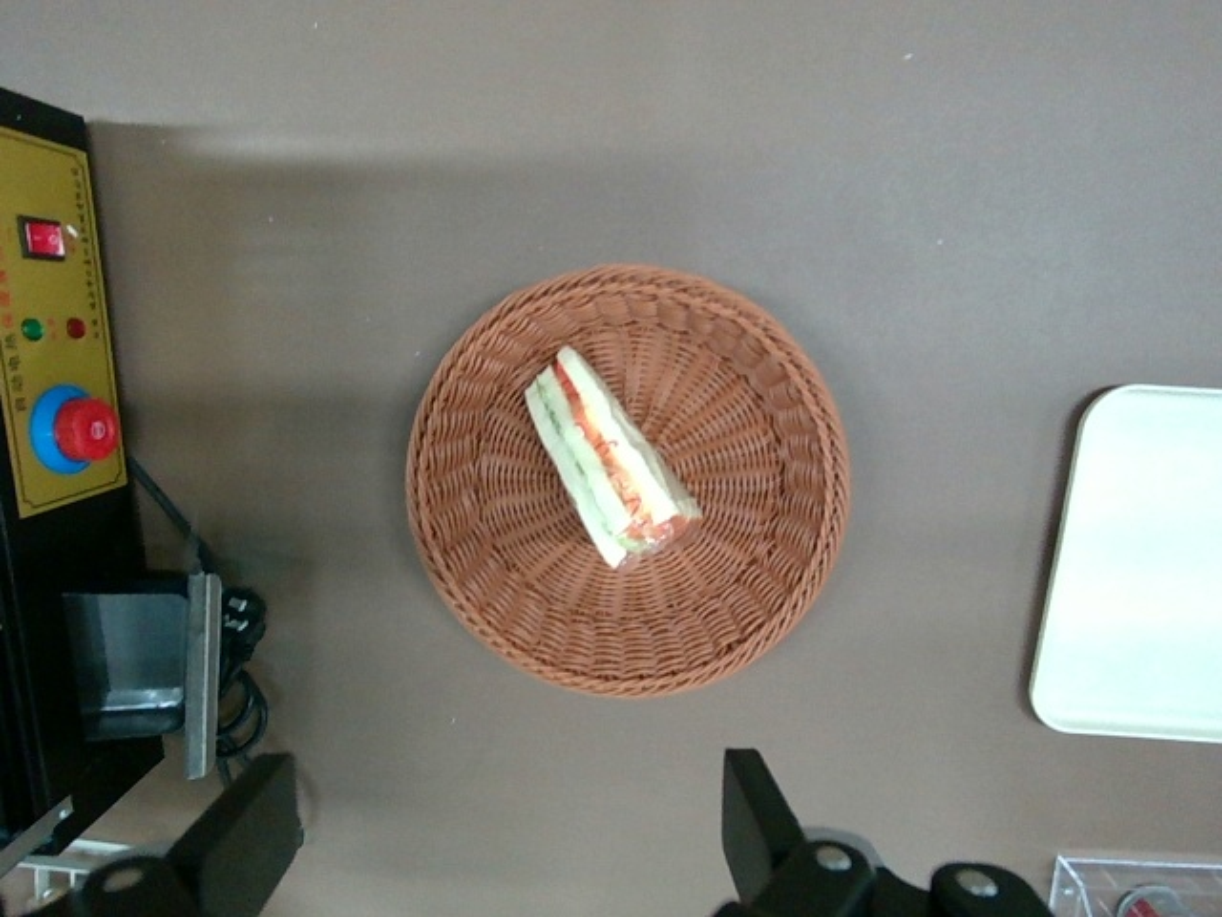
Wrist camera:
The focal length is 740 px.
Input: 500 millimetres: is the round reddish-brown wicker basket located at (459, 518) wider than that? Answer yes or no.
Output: No
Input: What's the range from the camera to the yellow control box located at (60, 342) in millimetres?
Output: 480 millimetres
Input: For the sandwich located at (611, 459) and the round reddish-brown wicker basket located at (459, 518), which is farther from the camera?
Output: The round reddish-brown wicker basket
